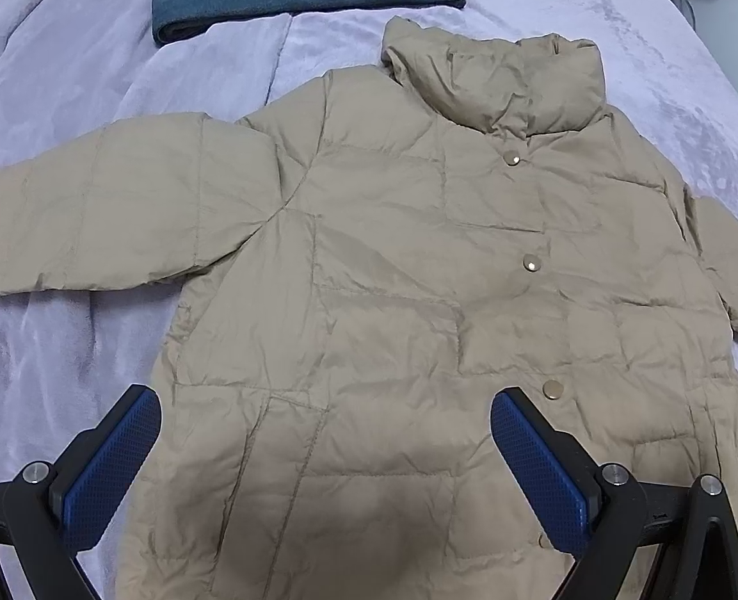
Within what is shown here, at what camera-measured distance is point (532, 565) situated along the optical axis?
0.208 meters

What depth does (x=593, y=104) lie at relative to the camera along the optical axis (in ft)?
1.029

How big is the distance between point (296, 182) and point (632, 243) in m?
0.297

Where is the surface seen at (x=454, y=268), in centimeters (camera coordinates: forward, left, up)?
(28.2, -6.1, 2.2)

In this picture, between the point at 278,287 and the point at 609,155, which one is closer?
the point at 278,287

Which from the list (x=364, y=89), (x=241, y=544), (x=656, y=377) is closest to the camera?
(x=241, y=544)

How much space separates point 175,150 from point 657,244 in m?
0.432

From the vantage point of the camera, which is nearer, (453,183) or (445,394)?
(445,394)

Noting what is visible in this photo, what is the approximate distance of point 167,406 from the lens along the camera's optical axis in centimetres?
22.9

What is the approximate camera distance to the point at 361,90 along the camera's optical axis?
0.317m

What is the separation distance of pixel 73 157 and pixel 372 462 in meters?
0.331

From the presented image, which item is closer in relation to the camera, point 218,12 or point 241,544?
point 241,544

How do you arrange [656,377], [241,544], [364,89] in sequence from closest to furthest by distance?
[241,544], [656,377], [364,89]

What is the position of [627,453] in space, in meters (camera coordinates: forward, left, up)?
(0.230, -0.190, -0.112)

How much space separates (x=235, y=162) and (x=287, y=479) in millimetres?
228

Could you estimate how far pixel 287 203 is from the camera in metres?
0.278

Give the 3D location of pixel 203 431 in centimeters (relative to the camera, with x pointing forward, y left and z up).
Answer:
(22.3, 10.0, -8.3)

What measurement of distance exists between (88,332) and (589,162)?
1.503 feet

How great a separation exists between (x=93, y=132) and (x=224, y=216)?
0.162m

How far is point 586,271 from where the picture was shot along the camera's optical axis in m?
0.290

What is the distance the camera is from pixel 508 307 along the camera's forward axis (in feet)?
0.898

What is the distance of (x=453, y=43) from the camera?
327 millimetres

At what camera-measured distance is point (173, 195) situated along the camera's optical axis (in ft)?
0.839
